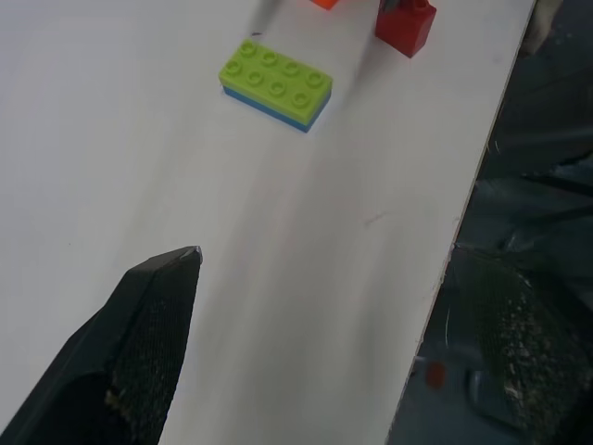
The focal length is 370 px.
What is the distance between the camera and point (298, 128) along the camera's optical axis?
0.744 feet

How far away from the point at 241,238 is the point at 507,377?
0.158 meters

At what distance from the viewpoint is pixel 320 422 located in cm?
18.4

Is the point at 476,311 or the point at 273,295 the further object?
the point at 273,295

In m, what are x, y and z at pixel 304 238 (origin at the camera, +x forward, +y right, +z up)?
(0.209, 0.004, -0.009)

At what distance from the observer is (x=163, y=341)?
0.247ft

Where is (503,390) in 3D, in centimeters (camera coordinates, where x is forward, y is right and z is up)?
(7.7, 4.3, -3.5)

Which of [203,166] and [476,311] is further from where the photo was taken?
[203,166]

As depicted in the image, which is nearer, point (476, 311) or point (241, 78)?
point (476, 311)

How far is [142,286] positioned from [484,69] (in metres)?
0.246

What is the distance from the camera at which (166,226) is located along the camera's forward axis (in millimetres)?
216

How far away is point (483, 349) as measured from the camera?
84mm

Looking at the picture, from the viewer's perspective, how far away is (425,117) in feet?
0.738

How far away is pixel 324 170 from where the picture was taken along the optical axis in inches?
8.66

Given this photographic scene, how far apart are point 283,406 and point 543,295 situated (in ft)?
0.501

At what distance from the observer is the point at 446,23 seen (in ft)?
0.800

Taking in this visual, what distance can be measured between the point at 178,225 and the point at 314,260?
82 millimetres

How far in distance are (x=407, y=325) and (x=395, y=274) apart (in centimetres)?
2.7

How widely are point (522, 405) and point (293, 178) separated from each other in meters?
0.168

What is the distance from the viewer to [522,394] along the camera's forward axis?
0.070 m

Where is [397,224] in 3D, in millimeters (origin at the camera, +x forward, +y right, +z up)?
(207, 57, -1)
